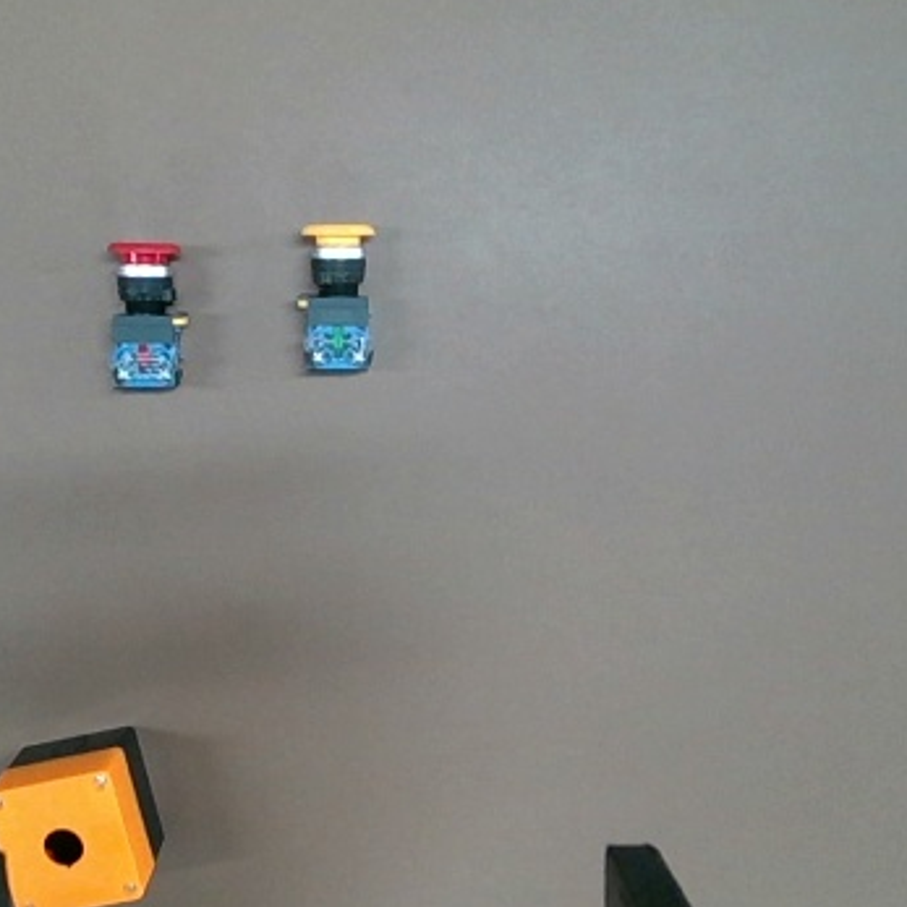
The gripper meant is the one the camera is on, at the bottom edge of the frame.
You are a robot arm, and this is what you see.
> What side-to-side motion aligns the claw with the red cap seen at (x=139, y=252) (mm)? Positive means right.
-108
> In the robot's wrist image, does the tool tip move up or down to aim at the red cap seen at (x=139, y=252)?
up
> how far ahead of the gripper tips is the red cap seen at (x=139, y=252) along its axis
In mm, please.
382
